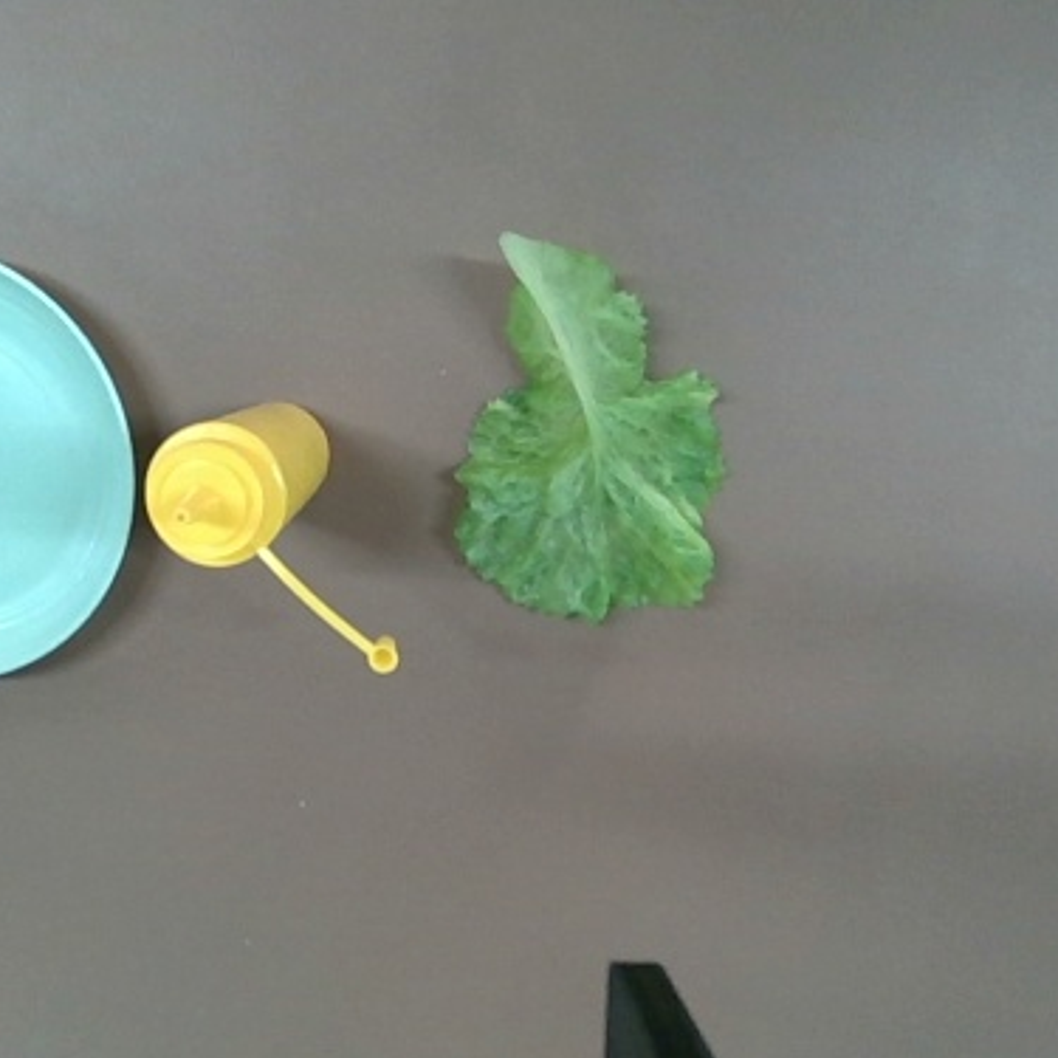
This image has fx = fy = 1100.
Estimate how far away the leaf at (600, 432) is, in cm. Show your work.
True size ≈ 14.2 cm
Endpoints: (567, 617), (627, 292)
Size in pixels = √((627 − 567)² + (617 − 292)²) = 330 px
Distance = focal length × true size / size in pixels = 1100 × 14.2 / 330 = 47.3 cm
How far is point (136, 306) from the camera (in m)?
0.49
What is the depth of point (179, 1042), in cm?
57.7
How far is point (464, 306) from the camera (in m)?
0.47
